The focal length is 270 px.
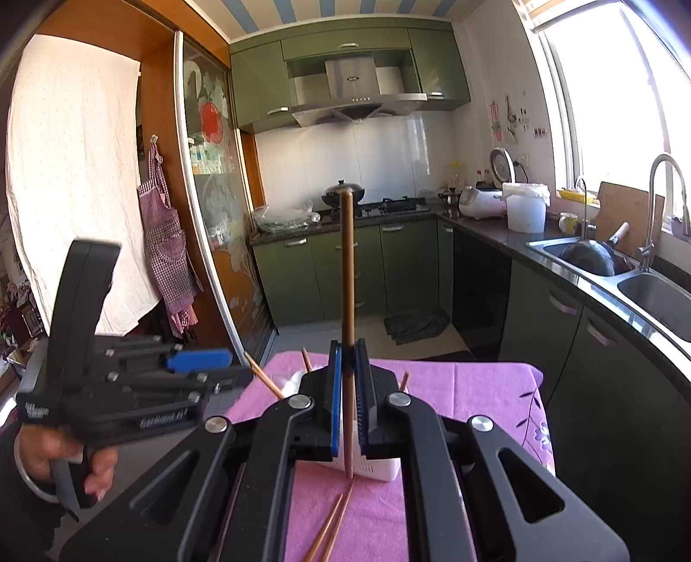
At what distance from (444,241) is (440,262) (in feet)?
0.615

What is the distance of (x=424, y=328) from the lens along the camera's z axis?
1.830m

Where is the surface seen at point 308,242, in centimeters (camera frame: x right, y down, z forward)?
(-23.5, -28.6, 175.3)

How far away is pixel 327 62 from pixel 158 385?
2169 millimetres

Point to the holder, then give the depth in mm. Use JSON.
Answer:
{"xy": [376, 469], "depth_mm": 285}

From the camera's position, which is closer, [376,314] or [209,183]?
[209,183]

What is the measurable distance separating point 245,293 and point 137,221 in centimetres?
82.7

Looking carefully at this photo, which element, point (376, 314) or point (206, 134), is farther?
point (376, 314)

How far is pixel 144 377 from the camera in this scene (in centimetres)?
12.0

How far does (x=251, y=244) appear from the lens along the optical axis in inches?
67.99

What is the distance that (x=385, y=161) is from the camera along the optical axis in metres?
2.044

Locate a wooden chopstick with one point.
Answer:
[348,268]

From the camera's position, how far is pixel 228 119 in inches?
58.68

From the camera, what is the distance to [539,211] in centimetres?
93.5

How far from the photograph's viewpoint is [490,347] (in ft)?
3.756

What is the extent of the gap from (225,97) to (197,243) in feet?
3.841

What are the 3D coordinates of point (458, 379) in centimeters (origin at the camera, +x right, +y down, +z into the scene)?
(22.5, 18.2, 46.1)

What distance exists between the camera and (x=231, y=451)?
0.063 meters

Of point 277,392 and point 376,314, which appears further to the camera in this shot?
point 376,314
